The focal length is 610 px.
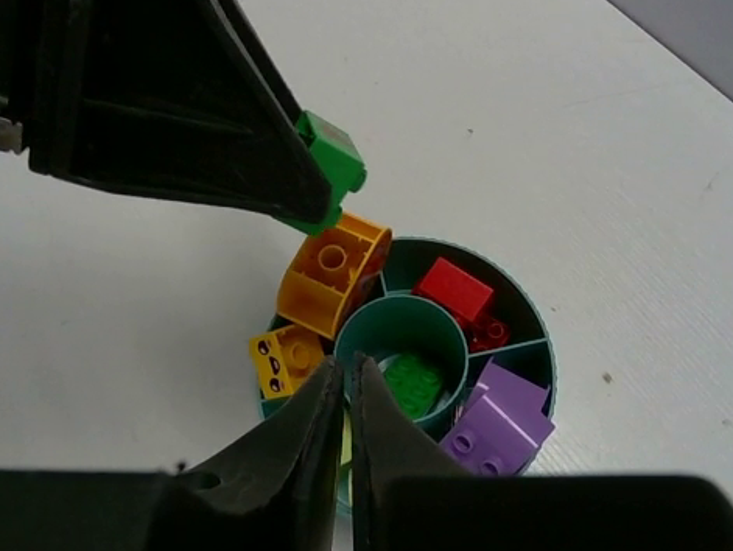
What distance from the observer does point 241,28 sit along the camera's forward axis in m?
0.21

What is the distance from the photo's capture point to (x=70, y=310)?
443 millimetres

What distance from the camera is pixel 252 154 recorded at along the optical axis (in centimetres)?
18.7

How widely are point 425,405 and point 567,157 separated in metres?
0.23

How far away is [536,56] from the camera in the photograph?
49.0cm

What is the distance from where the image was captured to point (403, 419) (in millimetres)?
104

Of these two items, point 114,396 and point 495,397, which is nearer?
point 495,397

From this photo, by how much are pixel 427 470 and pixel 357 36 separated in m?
0.49

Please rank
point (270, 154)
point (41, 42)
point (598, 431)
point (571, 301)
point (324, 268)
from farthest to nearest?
point (571, 301)
point (598, 431)
point (324, 268)
point (270, 154)
point (41, 42)

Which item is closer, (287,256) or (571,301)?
(571,301)

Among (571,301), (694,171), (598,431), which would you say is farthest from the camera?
(694,171)

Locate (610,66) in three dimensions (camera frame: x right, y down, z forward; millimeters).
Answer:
(191, -163, 479)

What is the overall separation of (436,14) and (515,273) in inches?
9.61

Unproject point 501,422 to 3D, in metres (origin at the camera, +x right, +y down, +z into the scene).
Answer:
(0.058, 0.063, 0.257)

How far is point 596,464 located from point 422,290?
0.17 meters

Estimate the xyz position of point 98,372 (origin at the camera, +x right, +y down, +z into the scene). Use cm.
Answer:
(-18.6, 6.8, 42.1)

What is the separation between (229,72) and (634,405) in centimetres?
31.8

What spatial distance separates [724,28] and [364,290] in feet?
1.11

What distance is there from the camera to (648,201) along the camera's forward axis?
0.43 metres

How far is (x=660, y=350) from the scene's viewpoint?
1.264 ft

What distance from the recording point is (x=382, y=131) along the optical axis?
18.79 inches

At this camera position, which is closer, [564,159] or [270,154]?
[270,154]

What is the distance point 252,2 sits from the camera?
1.801 feet
